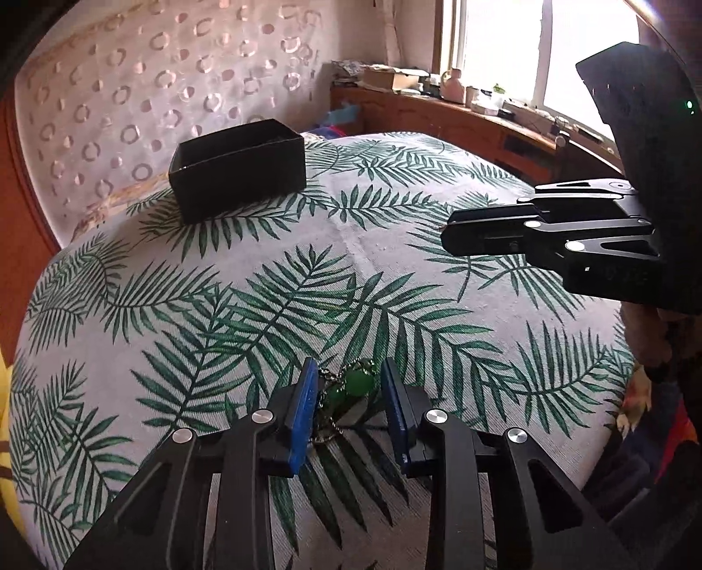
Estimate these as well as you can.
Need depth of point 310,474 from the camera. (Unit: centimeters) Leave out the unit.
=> 9.7
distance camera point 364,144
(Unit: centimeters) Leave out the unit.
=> 36.3
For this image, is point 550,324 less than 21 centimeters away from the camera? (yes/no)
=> Yes.
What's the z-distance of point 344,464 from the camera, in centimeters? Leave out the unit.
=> 10.1
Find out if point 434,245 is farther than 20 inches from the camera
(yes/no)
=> No.
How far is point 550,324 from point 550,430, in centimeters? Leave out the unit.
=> 7.8
